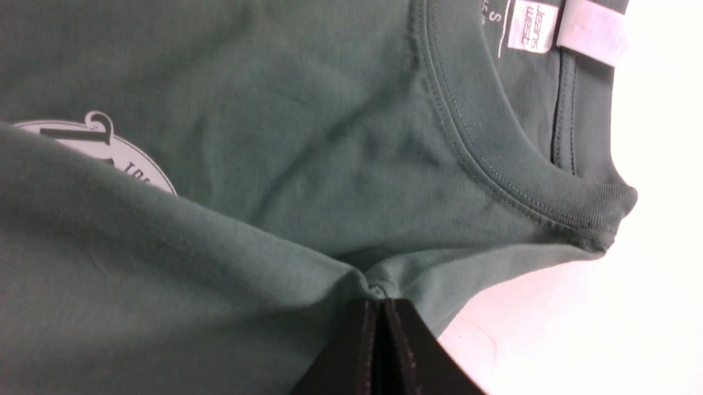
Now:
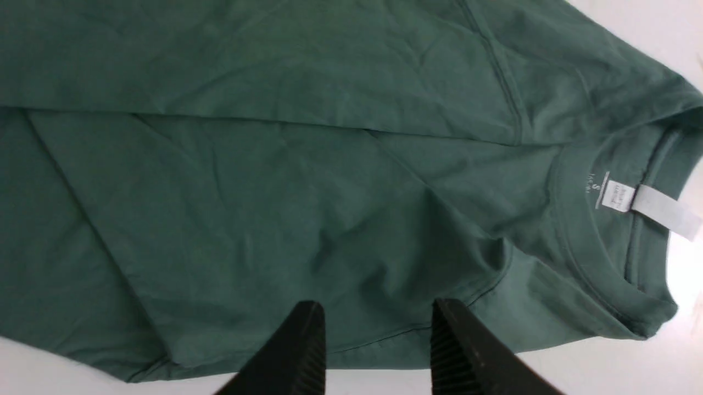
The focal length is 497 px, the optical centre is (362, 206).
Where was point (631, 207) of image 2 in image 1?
[556, 42]
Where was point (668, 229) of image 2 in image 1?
[612, 68]
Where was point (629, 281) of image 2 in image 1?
[559, 165]
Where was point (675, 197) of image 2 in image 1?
[621, 10]
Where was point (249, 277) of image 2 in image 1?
out of view
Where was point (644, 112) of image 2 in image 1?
out of view
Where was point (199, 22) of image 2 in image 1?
out of view
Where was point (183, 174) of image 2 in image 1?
out of view
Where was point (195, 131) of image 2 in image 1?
out of view
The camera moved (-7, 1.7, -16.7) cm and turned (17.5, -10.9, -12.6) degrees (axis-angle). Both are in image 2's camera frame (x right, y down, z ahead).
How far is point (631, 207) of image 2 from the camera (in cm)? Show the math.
Match in image 1: (556, 42)
Lens distortion: small
With the camera's turn undone = (556, 42) rotated by (-17.5, 10.9, 12.6) degrees = (681, 249)
Parallax in x = 681 - 631 = 50 px
Pixels from centre = 681 - 362 = 319 px
Depth = (focal length * move right - pixels from centre * move ahead) / parallax = (497 * (-7) - 319 * (-16.7)) / 50 = (-3479 - (-5327.3)) / 50 = 1848.3 / 50 = 37.0 cm
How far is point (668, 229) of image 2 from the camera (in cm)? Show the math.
Match in image 1: (612, 68)
Lens distortion: small
With the camera's turn undone = (612, 68) rotated by (-17.5, 10.9, 12.6) degrees = (748, 289)
Parallax in x = 748 - 668 = 80 px
Pixels from centre = 748 - 362 = 386 px
Depth = (focal length * move right - pixels from centre * move ahead) / parallax = (497 * (-7) - 386 * (-16.7)) / 80 = (-3479 - (-6446.2)) / 80 = 2967.2 / 80 = 37.1 cm
